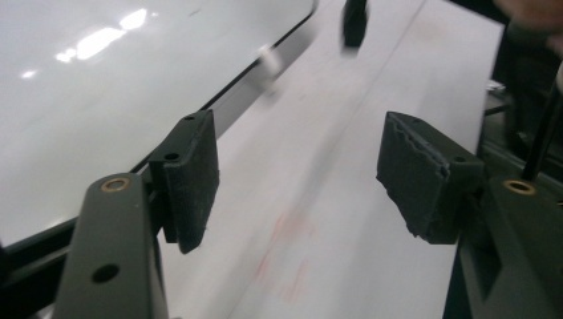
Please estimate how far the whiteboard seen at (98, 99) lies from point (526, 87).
0.995 m.
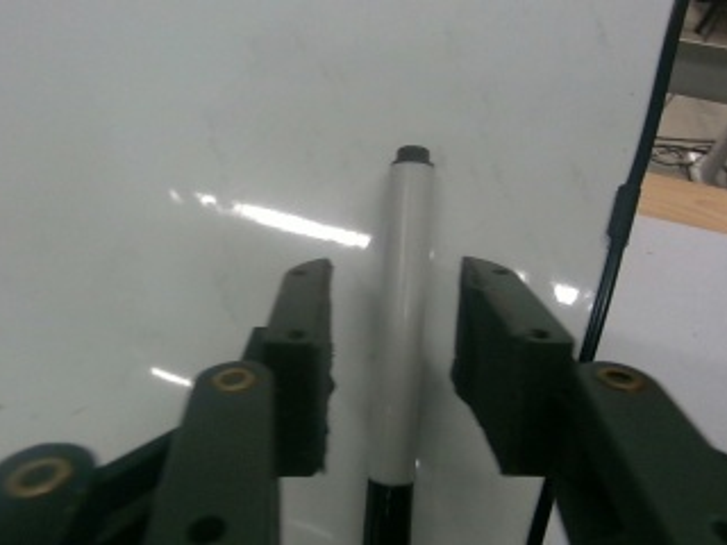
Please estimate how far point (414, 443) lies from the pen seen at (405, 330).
0.025 m.
